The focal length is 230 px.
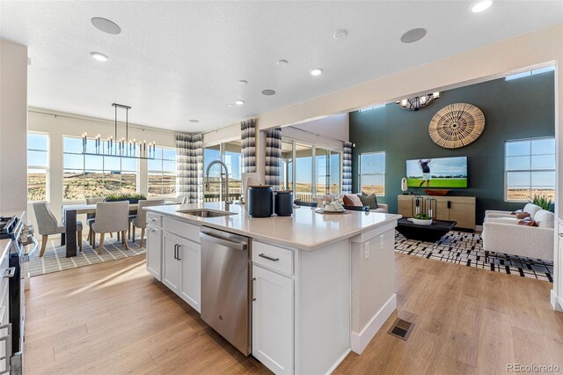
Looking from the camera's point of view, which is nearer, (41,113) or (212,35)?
(212,35)

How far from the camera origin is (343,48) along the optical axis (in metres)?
2.64

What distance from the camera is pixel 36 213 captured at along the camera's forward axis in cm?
366

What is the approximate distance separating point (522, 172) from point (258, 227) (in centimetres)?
683

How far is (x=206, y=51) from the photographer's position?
2.69m

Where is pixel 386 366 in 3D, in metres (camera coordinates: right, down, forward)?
(0.71, 1.20, 1.57)

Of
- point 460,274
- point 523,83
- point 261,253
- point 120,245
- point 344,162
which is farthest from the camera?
point 344,162

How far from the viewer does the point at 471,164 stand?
234 inches

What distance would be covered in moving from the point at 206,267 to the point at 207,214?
0.91 m

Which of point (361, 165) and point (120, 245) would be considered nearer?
point (120, 245)

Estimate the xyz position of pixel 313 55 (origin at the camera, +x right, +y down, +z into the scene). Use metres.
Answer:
(0.38, -1.57, 2.79)

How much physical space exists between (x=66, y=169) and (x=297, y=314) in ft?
20.9

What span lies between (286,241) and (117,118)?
599 cm

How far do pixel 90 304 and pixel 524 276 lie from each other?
5.04m

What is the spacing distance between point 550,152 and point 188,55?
7.40 metres

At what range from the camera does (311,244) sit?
121cm

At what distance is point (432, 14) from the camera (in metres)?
2.10

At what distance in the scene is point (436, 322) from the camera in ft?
6.70

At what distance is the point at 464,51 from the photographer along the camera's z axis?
2648 mm

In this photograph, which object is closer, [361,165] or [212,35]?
[212,35]

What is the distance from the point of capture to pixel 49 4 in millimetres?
1955

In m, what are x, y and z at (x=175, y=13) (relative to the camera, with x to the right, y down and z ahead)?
(-0.94, -1.55, 2.08)

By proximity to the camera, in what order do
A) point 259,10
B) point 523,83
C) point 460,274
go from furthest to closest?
1. point 523,83
2. point 460,274
3. point 259,10
